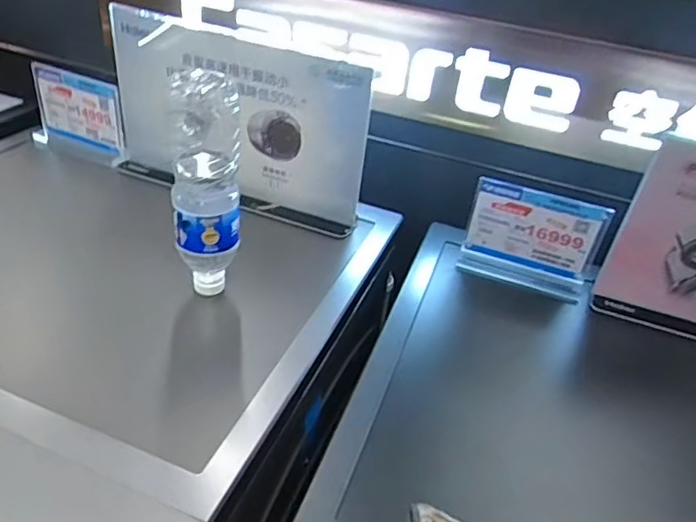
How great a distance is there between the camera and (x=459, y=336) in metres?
0.81

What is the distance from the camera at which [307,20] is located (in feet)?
2.69

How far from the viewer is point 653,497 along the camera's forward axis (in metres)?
0.78

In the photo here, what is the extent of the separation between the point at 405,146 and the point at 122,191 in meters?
0.43

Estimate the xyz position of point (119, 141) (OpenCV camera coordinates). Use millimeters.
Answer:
(-332, -174, 825)

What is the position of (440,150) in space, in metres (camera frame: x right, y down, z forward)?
(0.142, -0.169, 0.868)

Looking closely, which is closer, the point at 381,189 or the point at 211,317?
the point at 211,317

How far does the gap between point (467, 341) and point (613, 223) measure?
0.26 meters

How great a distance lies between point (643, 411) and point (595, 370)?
0.08 meters

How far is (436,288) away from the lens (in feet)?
2.54

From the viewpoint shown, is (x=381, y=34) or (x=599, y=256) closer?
(x=599, y=256)

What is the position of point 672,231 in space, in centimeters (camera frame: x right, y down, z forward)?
(34.3, -3.1, 60.0)

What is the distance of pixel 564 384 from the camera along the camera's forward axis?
0.76 meters

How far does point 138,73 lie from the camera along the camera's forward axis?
2.463 feet

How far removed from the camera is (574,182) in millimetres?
784

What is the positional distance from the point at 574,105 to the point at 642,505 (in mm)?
565

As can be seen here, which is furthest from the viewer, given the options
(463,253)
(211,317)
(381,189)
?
(381,189)

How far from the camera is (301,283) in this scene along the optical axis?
0.77m

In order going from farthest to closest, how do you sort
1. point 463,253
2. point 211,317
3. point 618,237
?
point 463,253
point 618,237
point 211,317

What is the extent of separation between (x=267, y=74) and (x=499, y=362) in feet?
1.64

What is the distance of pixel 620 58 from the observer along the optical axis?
0.75 metres

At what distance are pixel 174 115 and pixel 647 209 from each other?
0.47 m

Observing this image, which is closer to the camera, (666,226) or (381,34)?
(666,226)
